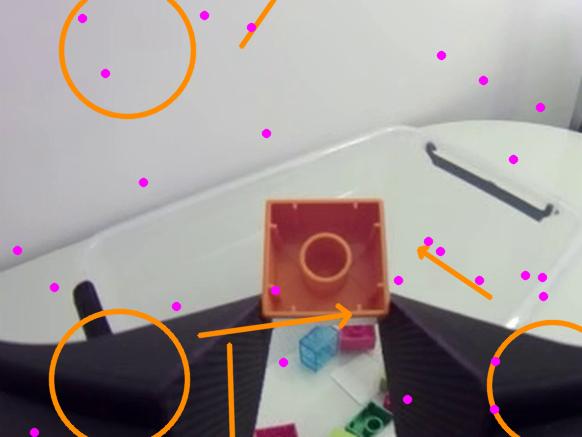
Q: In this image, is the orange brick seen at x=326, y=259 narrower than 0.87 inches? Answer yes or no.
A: No.
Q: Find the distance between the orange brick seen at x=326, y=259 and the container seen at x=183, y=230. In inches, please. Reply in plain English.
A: As the crow flies, the orange brick seen at x=326, y=259 to the container seen at x=183, y=230 is 6.2 inches.
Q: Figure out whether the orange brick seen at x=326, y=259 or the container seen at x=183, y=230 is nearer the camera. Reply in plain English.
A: In the depth comparison of the container seen at x=183, y=230 and the orange brick seen at x=326, y=259, the closer one is the orange brick.
